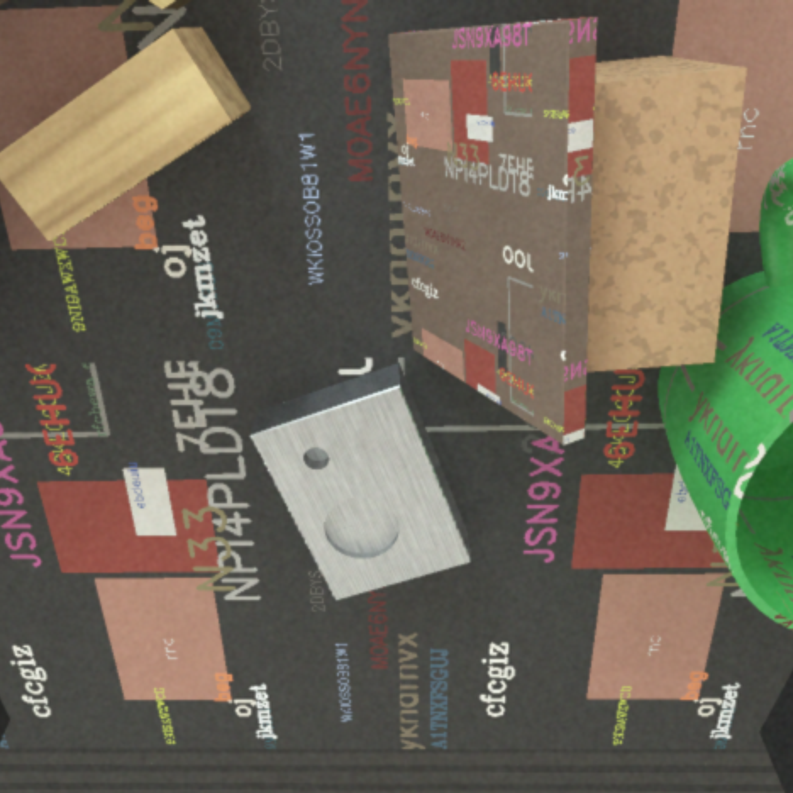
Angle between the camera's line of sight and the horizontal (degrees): 64°
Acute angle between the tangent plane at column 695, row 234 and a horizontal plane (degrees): 0°
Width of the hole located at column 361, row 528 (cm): 3 cm
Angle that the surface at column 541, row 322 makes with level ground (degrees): 62°
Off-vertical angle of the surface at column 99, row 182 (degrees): 90°
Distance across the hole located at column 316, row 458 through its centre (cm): 1 cm
